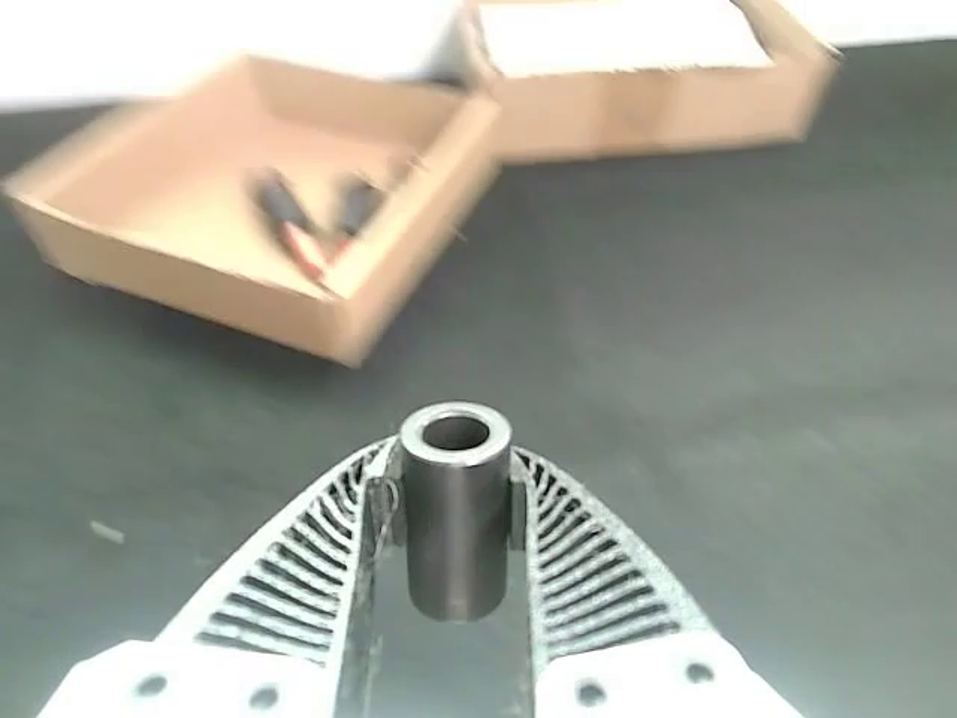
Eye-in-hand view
The physical width of the sleeve comes out to 0.02m.
End to end, the sleeve spans about 0.04m.
